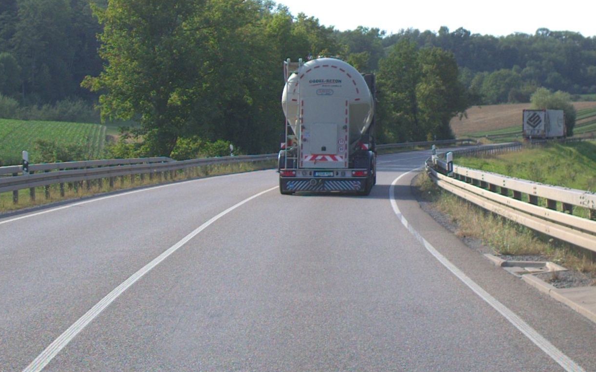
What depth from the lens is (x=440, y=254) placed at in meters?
22.9

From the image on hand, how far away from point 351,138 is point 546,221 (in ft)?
76.6

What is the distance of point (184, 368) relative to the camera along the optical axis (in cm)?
1144

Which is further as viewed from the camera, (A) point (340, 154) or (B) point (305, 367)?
(A) point (340, 154)

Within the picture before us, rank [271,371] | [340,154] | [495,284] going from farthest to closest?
1. [340,154]
2. [495,284]
3. [271,371]

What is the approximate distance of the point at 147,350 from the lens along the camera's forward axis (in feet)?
40.2

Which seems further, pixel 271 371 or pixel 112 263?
pixel 112 263

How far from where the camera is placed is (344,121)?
45186 millimetres

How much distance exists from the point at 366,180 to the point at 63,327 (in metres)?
31.7

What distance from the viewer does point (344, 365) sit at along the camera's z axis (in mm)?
11673

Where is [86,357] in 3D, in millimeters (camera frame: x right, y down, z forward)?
(-1507, 1217, 11870)

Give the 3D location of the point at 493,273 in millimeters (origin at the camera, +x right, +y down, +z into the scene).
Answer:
(2316, 1027, 19846)

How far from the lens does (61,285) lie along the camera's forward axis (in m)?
17.3

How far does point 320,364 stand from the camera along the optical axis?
11.6 metres

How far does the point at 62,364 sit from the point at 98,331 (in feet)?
5.65

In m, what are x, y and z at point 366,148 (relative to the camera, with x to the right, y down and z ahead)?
(1.90, -1.05, 46.40)

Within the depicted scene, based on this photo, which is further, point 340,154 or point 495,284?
point 340,154

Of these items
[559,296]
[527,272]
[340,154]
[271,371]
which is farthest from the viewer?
[340,154]

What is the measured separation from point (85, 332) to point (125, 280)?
186 inches

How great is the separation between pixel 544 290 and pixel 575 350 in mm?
4930

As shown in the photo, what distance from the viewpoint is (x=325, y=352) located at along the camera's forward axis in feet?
40.6

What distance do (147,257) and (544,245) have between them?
5.37m

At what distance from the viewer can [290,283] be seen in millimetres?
17892
